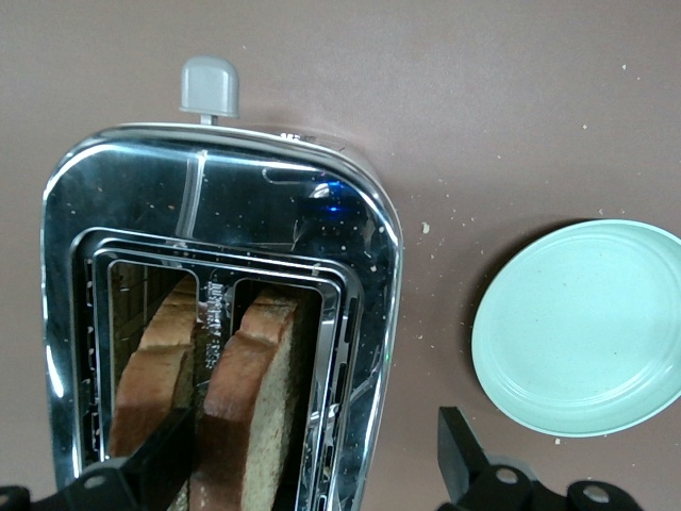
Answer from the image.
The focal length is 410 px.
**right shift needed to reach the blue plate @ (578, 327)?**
yes

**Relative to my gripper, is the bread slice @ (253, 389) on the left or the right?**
Hmm, left.

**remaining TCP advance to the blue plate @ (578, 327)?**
Still 19.4 cm.

